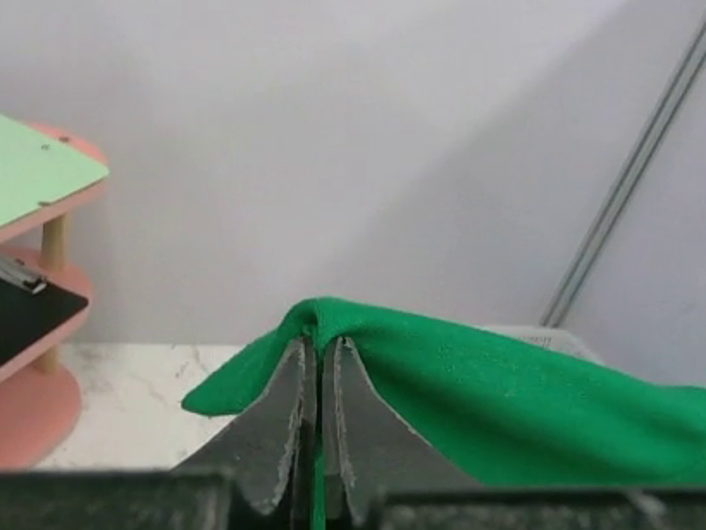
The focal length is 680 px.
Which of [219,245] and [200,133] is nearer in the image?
[200,133]

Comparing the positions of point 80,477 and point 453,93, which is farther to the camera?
point 453,93

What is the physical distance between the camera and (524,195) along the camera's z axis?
1127 millimetres

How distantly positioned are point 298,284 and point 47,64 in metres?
0.487

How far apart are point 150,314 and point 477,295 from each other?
0.572m

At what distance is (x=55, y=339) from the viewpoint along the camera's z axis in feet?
2.347

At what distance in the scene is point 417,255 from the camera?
112.3 cm

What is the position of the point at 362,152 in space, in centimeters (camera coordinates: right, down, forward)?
(1.3, -16.3, 97.7)

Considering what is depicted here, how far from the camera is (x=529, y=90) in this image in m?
1.015

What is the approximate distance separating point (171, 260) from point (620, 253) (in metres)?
0.765

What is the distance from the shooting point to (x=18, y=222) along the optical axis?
0.574 meters

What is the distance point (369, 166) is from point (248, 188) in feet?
0.594

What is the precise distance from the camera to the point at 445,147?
102.3 centimetres

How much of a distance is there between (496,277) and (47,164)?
2.623 feet

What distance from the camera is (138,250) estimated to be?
943 millimetres

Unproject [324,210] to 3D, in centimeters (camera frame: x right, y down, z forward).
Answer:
(-4.3, -8.1, 101.2)

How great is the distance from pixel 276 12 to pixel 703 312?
0.777 metres

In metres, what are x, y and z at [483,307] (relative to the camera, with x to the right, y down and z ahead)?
(0.237, 0.077, 1.248)

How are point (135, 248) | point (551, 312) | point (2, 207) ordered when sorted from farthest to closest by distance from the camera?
point (551, 312), point (135, 248), point (2, 207)

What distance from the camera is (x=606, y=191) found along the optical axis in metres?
1.183

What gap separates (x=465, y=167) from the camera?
105.7 centimetres

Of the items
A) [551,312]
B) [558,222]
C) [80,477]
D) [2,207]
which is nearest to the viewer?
[80,477]
